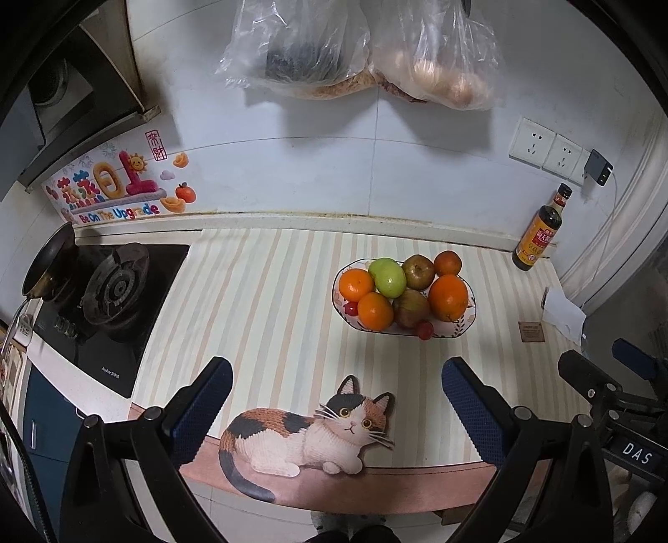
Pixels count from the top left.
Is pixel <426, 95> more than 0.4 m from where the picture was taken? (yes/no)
No.
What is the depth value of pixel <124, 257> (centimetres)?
Approx. 51.4 cm.
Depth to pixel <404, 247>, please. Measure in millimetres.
Approx. 554 mm.
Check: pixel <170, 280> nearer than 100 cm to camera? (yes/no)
Yes.
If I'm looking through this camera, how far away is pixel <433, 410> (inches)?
Approx. 14.1 in.
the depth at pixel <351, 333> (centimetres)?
Approx. 44.1 cm.
